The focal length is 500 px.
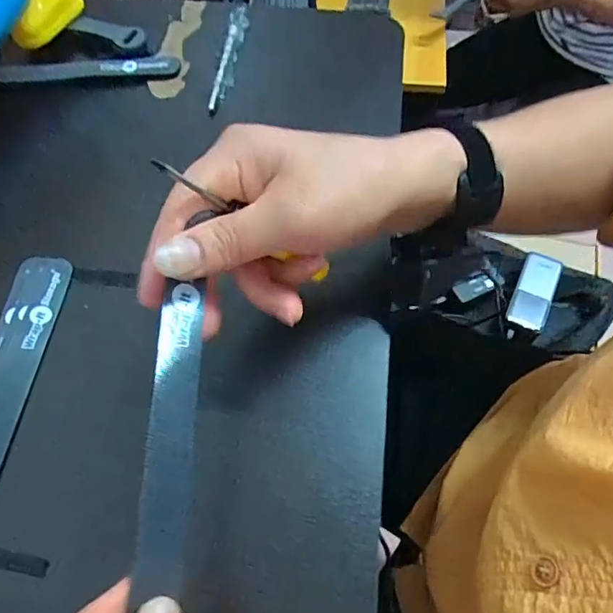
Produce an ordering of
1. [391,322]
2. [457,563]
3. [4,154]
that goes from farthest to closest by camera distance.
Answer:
[391,322]
[4,154]
[457,563]

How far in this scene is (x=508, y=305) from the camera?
70.3 centimetres

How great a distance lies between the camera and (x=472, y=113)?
100.4 centimetres

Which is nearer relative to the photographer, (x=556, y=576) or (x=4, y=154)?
(x=556, y=576)

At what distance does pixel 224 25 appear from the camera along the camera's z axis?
45.5 cm

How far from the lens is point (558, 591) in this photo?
0.22 metres

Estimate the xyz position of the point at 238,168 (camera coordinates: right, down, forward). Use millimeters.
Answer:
(-30, -61, 222)

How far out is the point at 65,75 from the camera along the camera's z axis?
1.360ft

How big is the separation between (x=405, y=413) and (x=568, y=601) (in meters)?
0.60

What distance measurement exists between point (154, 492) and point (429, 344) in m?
0.62

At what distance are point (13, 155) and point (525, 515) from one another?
45.9 cm

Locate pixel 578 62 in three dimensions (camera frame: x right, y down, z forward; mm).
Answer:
(474, -425, 890)

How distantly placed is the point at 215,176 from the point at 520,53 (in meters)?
0.87

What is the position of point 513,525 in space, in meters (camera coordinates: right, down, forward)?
(0.103, 0.108, 0.245)

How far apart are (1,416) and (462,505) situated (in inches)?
11.49

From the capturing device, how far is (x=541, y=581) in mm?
222

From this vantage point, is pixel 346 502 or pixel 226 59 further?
pixel 226 59

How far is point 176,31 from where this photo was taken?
461mm

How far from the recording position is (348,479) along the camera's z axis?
314mm

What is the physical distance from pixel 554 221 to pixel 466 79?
729 millimetres

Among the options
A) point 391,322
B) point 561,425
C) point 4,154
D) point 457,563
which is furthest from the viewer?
point 391,322

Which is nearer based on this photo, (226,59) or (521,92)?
(226,59)

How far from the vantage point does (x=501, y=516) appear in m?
0.25
